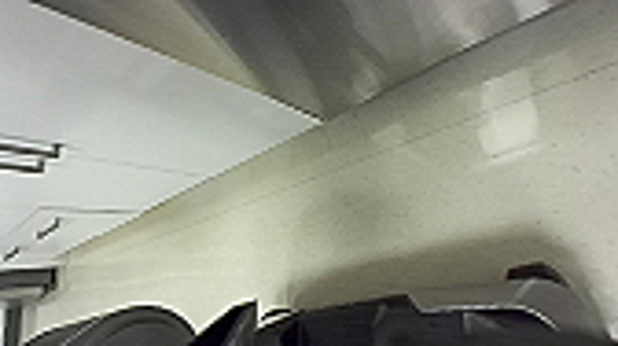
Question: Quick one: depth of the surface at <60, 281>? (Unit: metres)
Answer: I'd estimate 2.136 m.

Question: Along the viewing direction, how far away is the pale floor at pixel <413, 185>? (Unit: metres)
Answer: Roughly 0.767 m from the viewpoint.

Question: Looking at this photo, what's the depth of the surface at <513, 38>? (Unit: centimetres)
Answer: It's 68.2 cm away.

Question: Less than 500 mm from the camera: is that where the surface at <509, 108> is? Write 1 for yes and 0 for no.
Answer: 0

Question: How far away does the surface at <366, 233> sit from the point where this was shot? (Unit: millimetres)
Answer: Roughly 820 mm.

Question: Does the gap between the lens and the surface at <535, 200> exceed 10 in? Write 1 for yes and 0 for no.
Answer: 1

